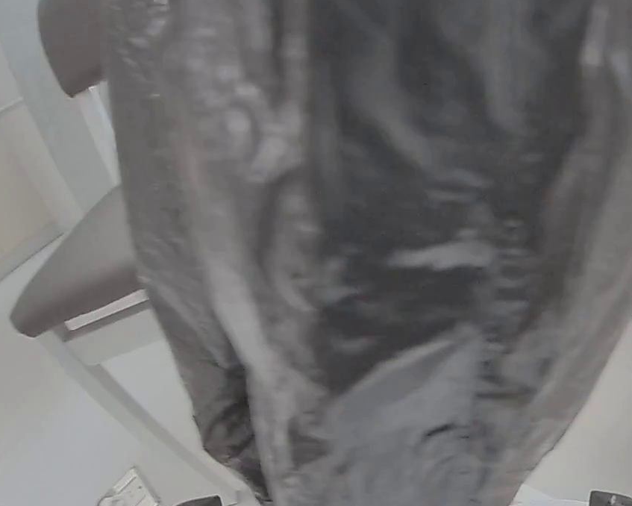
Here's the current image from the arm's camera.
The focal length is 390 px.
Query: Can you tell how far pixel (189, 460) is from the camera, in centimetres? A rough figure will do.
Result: 49 centimetres from the camera.
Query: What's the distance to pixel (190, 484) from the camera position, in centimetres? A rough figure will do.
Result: Roughly 61 centimetres from the viewpoint.
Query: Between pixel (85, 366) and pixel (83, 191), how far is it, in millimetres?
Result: Estimated: 650 millimetres.
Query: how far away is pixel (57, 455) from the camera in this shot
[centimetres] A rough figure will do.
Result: 76 centimetres or so.
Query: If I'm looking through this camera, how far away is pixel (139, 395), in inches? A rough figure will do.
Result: I'd say 34 inches.
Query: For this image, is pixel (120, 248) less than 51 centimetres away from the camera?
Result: yes
